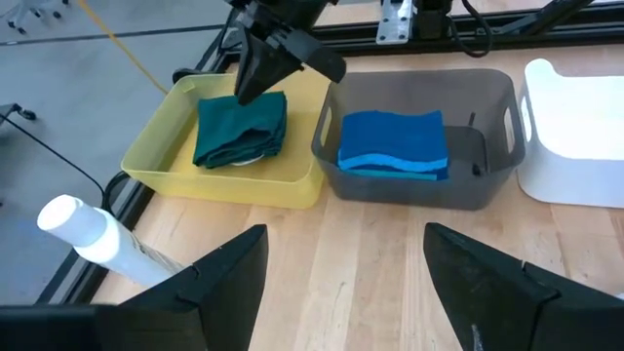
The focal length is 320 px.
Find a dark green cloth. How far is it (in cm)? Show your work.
Position in the image: (241, 132)
Edges: (197, 134), (285, 126)
Span in the image = √((285 - 197)² + (134 - 126)²) = 88 px
True span ≈ 12.8 cm
Depth = focal length · true span / span in the image = 320 · 12.8 / 88 = 46.5 cm
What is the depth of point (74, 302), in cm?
35.0
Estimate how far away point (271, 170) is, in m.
0.430
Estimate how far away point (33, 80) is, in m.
2.757
